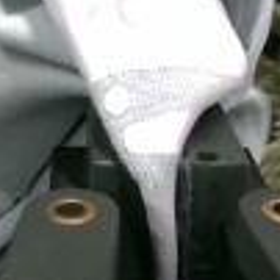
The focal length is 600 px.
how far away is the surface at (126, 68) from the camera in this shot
3.6 in
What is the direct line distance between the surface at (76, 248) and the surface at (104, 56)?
1.4 in
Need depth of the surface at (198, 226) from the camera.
3.3 in
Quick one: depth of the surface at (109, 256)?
2.5 in
